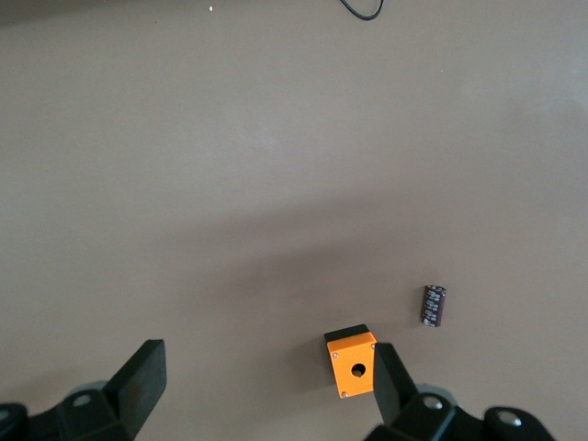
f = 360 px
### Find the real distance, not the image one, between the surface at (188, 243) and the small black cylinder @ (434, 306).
398 mm.

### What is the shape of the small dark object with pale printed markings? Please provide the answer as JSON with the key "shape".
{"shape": "cylinder"}

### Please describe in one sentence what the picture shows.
The picture shows a plain beige-grey surface bearing an orange and black block and a small dark cylinder with pale markings, with two black gripper fingers at the lower edge and part of a dark cord at the top.

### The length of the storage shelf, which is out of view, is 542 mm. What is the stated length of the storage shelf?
542 mm

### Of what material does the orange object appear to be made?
The orange object appears to be made of plastic.

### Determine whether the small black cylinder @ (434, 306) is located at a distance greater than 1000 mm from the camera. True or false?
False.

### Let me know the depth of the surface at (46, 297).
536 mm.

